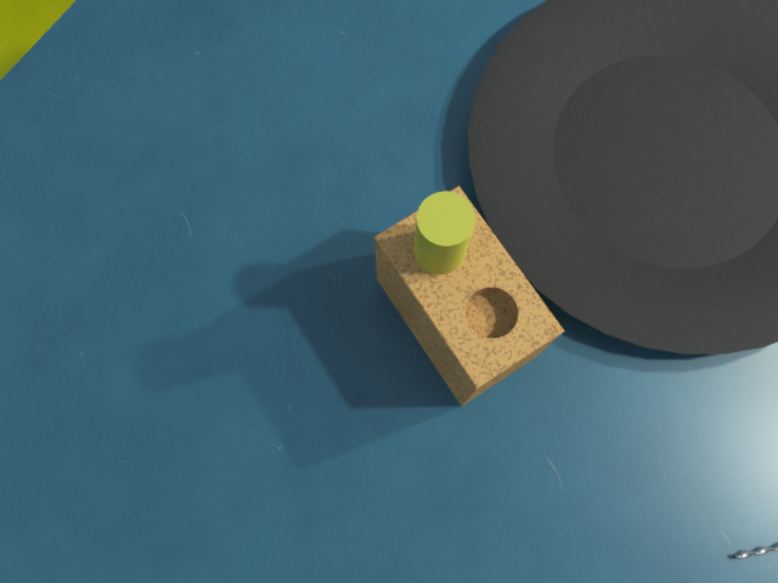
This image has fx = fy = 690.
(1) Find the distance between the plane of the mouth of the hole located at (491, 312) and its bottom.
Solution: 0.01 meters.
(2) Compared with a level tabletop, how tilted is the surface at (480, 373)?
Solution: 0 deg.
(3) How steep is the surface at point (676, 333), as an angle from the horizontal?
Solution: 13 deg.
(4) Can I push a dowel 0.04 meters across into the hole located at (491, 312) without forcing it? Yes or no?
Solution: No.
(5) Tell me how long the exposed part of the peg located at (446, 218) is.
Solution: 0.04 meters.
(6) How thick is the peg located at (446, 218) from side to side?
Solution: 0.02 meters.
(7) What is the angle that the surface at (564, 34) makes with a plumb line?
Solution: 77 deg.
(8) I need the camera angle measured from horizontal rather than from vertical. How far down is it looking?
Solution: 74 deg.
